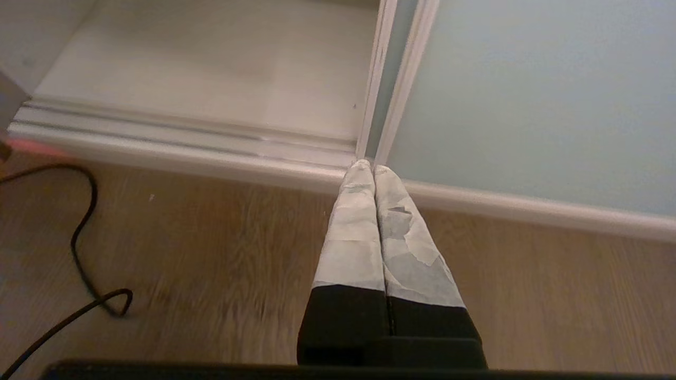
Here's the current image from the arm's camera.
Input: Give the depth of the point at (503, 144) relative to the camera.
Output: roughly 56.1 centimeters
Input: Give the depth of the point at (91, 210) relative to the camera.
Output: roughly 72.6 centimeters
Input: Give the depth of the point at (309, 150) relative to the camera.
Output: roughly 73.1 centimeters
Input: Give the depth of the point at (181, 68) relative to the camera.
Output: roughly 80.0 centimeters
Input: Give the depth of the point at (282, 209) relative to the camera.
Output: roughly 75.7 centimeters
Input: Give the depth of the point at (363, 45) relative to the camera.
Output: roughly 82.5 centimeters
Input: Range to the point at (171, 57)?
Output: roughly 81.2 centimeters
